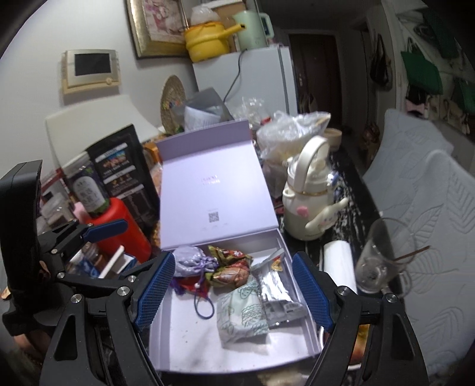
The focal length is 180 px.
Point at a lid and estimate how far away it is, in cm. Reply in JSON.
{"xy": [215, 196], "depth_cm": 35.5}
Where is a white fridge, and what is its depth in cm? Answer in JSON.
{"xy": [266, 77], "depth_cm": 73.3}
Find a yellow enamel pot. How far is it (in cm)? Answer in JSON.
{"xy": [203, 50], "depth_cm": 66.5}
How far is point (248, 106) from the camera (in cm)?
60.4
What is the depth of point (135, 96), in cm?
55.0
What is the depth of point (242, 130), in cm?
39.6
